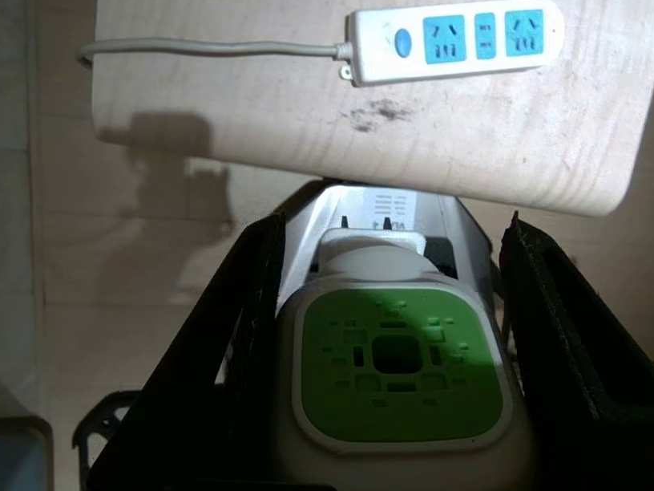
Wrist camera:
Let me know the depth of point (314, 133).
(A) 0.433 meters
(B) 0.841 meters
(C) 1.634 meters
(A)
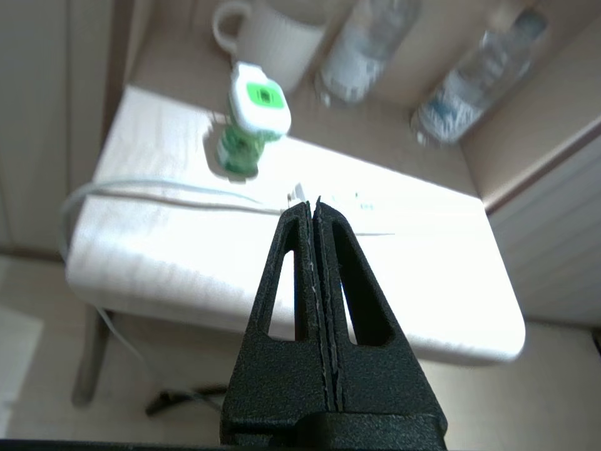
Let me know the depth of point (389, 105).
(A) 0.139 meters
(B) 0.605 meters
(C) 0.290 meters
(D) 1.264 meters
(B)
